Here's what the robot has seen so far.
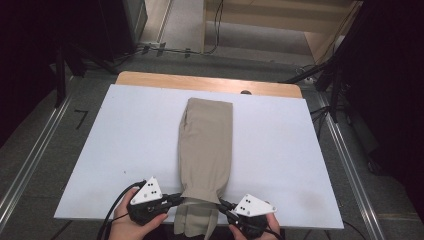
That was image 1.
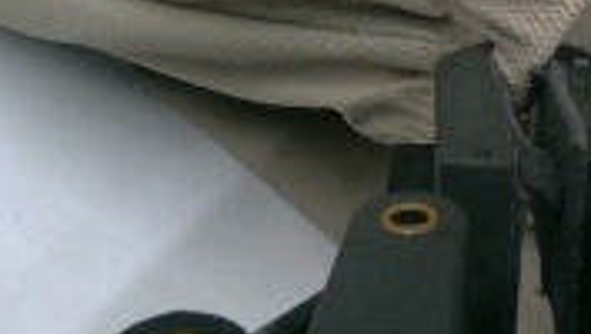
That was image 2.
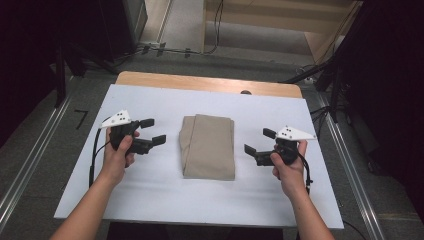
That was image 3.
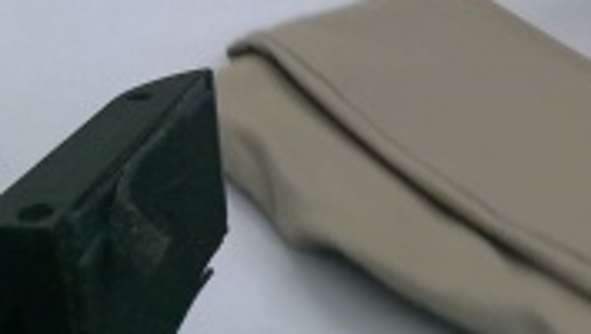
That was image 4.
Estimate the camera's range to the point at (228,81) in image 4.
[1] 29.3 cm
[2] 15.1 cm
[1]
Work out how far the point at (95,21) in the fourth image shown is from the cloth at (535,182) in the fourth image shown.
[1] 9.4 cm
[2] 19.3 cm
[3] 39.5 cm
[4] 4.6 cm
[2]
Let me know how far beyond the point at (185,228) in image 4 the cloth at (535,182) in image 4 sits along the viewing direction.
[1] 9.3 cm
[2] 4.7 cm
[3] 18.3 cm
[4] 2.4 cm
[3]
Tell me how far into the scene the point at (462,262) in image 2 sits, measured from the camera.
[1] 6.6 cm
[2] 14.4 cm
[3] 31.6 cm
[1]
